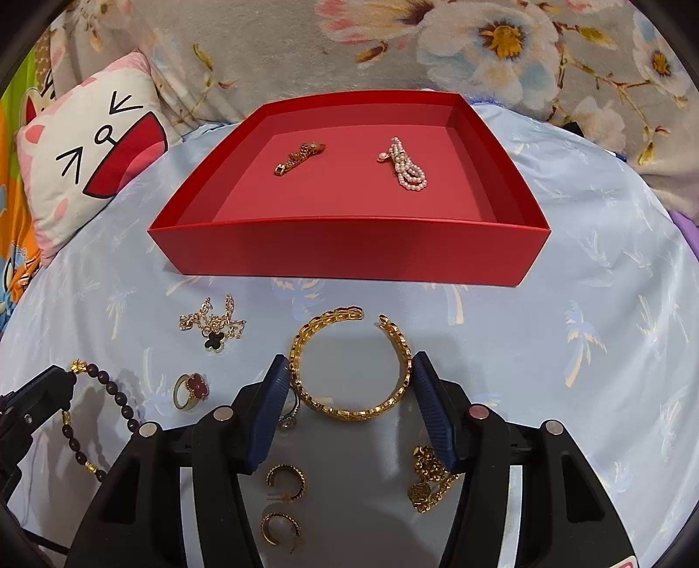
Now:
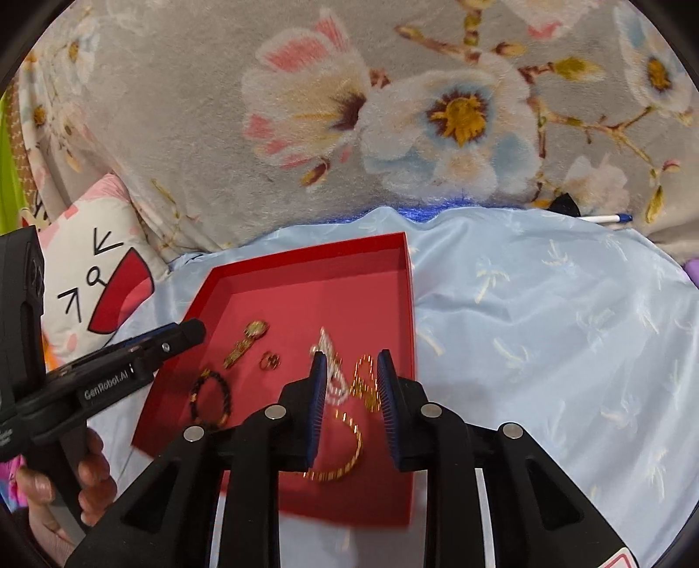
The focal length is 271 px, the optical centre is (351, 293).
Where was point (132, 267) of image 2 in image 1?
[148, 128]
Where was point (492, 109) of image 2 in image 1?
[528, 41]
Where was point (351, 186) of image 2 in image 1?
[400, 70]
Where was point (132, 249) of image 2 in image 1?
[151, 113]
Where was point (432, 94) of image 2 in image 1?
[486, 17]
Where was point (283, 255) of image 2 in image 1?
[346, 95]
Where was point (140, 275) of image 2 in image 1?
[154, 137]
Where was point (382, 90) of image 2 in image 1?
[449, 4]
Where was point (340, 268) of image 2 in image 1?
[396, 114]
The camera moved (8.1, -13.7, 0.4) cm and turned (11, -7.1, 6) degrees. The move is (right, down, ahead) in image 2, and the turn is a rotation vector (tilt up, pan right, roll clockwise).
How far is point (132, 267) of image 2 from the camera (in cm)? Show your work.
Match in image 1: (148, 128)
Lens distortion: too large to triangulate
Estimated depth: about 39.7 cm
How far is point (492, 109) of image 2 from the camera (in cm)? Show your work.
Match in image 1: (528, 41)
Lens distortion: too large to triangulate
Estimated depth: about 21.2 cm
